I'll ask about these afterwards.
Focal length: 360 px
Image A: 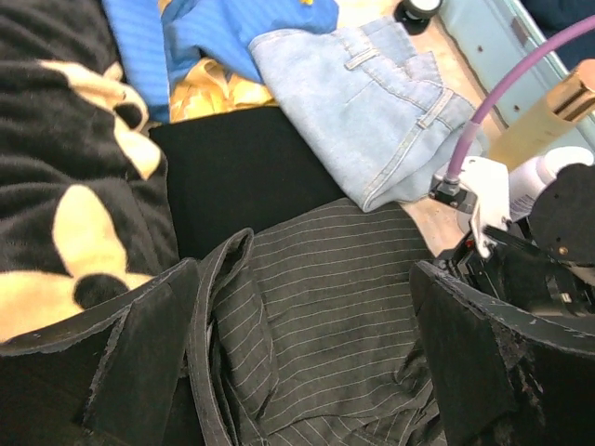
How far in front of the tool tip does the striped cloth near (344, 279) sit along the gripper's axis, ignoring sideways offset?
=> 102 millimetres from the fingertips.
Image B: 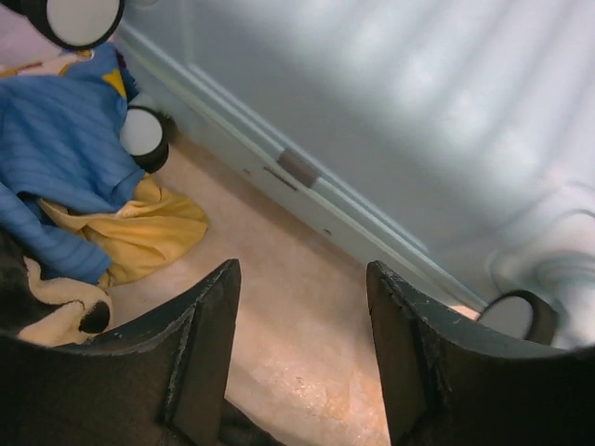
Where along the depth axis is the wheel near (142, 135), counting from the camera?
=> I'd say 331 millimetres.
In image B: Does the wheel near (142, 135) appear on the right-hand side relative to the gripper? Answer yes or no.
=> no
